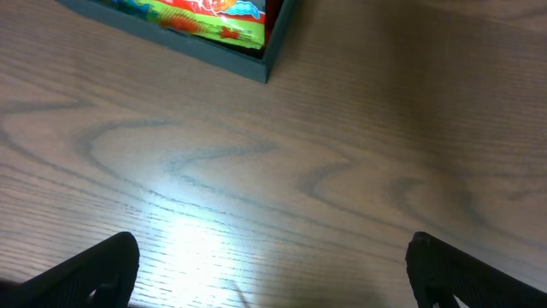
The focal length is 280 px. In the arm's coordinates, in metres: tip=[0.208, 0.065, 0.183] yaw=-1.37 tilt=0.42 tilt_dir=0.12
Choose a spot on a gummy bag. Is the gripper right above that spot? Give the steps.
Gummy bag: pixel (234, 17)
Where the gripper would land: (264, 184)
Offset right in the picture: about -0.025 m
Offset up in the picture: about 0.134 m
Picture right, in the arm's axes = (cos(yaw), sin(yaw)) = (cos(-1.37), sin(-1.37)) = (0.199, -0.980)
Picture up, in the arm's axes = (-sin(yaw), cos(yaw)) = (0.980, 0.199)
Move = offset right * picture right + offset up * picture up = -0.025 * (0.199, -0.980) + 0.134 * (0.980, 0.199) = (0.126, 0.051) m
New position = tip + move = (0.208, 0.065) + (0.126, 0.051) = (0.334, 0.116) m
Length of the move = sqrt(0.126^2 + 0.051^2) = 0.136 m
Lined up (within 0.02 m)? 0.136 >= 0.02, so no
